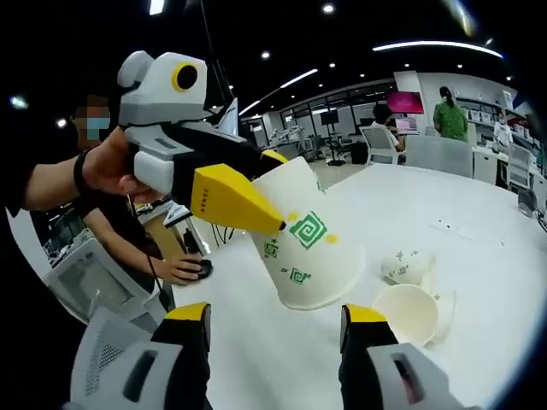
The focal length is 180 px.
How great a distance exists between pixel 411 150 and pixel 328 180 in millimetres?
2385

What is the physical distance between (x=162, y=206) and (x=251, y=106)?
451.5cm

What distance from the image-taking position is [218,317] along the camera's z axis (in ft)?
0.934

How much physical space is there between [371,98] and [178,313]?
5.646 m

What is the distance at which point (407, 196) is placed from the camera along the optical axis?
50.5cm

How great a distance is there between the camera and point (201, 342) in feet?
0.216

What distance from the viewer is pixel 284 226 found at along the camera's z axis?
8.7 centimetres

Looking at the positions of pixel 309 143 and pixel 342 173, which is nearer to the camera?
pixel 342 173

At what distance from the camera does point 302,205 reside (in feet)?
0.307

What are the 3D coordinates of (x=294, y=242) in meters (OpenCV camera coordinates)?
(0.011, 0.012, 0.094)

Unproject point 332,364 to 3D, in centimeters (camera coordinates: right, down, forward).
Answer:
(7.4, 18.7, 16.8)

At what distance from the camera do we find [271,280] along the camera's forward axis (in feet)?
1.142

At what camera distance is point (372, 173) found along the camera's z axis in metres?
0.797

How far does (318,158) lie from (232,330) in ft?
17.162

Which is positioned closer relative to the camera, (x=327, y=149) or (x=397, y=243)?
(x=397, y=243)

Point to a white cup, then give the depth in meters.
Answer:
[309, 241], 0.093 meters

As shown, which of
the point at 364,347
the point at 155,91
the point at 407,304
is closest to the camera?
the point at 364,347

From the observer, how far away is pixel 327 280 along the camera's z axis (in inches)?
3.67
